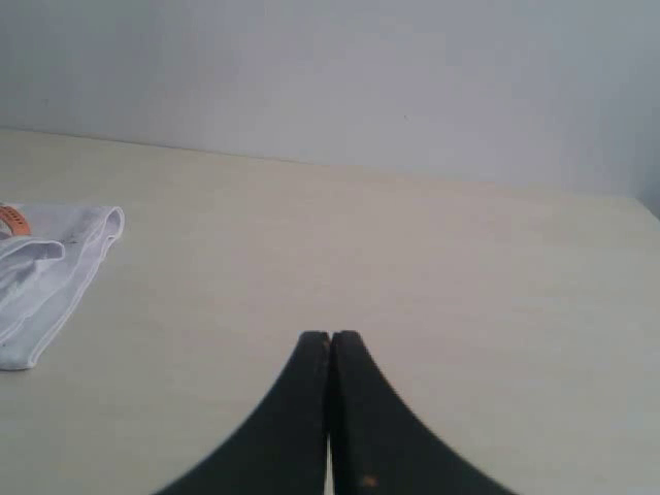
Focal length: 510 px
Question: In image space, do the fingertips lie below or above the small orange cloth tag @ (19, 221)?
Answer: below

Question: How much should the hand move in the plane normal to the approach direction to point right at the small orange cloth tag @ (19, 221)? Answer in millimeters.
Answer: 271 millimeters to the left; 82 millimeters down

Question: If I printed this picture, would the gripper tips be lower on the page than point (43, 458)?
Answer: no

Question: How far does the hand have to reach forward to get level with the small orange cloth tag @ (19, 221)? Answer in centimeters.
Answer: 33.2 centimeters

